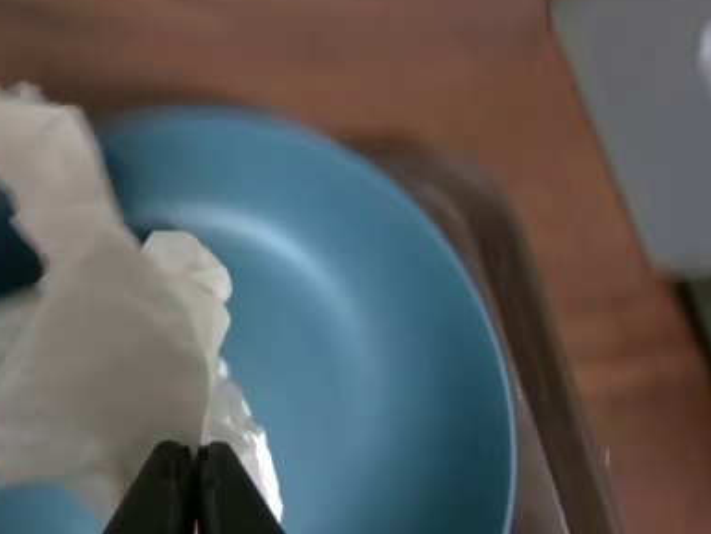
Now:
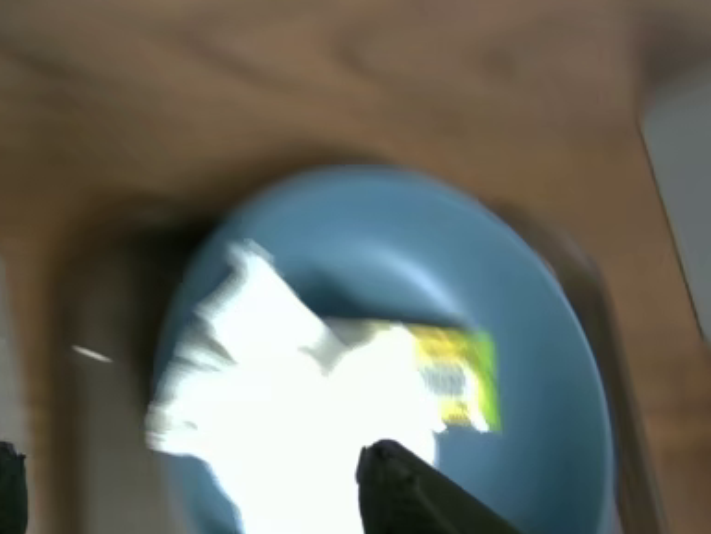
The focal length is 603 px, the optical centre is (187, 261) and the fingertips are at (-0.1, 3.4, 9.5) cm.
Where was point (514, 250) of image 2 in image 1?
[371, 185]
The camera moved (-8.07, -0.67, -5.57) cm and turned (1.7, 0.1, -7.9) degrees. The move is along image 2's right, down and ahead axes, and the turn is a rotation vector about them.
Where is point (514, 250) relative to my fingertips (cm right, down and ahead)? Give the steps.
Same point in image 1: (371, 185)
Lens distortion: small
Corrected for the turn = (371, 185) rotated by (-1.7, -0.1, 7.9) degrees = (377, 229)
Parallax in x = 377 - 514 = -137 px
Pixels from centre = 377 - 187 = 190 px
Depth = (focal length * move right - pixels from centre * move ahead) / parallax = (603 * (-8.07) - 190 * (-5.57)) / (-137) = (-4866.21 - (-1058.3)) / (-137) = -3807.91 / (-137) = 27.8 cm
Right of the camera = (x - centre x) * depth / focal length = (514 - 187) * 27.8 / 603 = 15.1 cm
Down from the camera = (y - centre y) * depth / focal length = (250 - 261) * 27.8 / 603 = -0.5 cm
Offset = (right, down, depth) - fingertips = (15.1, -0.5, 27.8) - (-0.1, 3.4, 9.5) = (15.2, -3.9, 18.3) cm
Is that point where the fingertips would close? no
